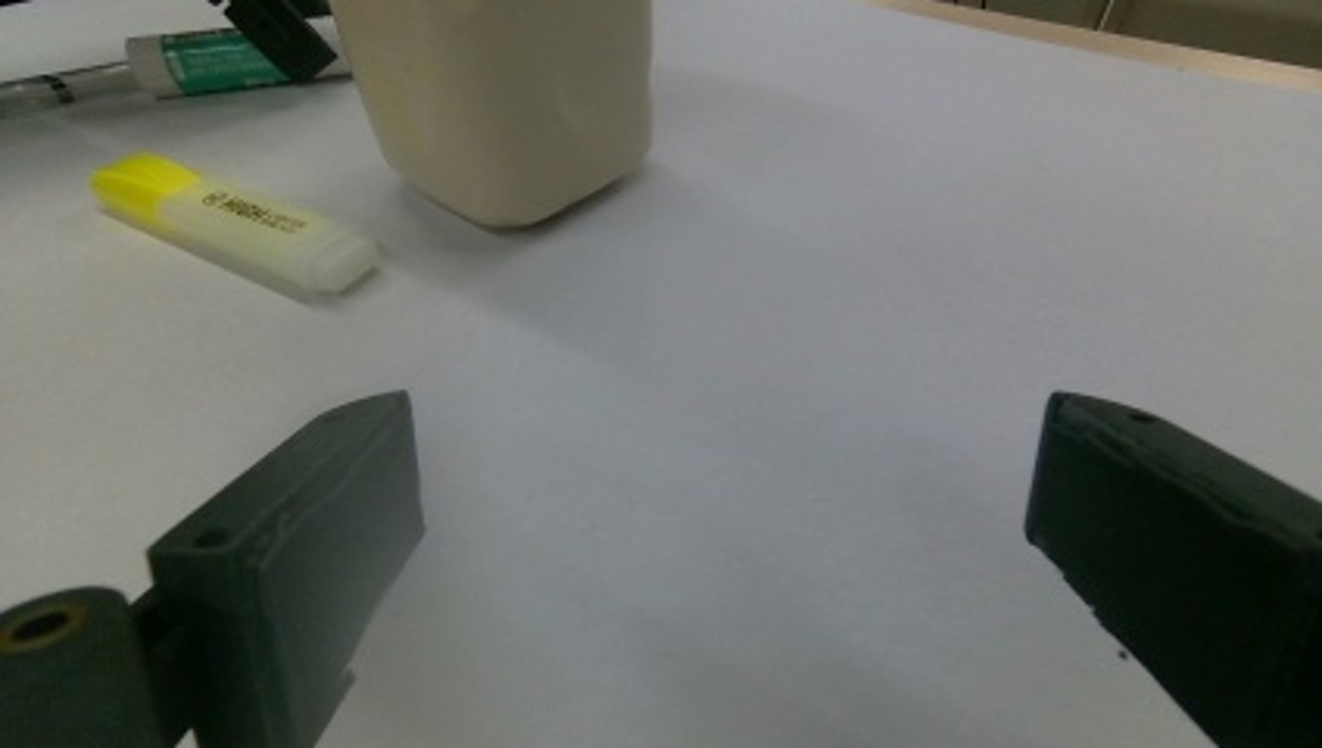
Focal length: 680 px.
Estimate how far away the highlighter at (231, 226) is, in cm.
22.7
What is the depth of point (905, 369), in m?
0.18
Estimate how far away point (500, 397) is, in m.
0.18
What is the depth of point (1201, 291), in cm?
20.0
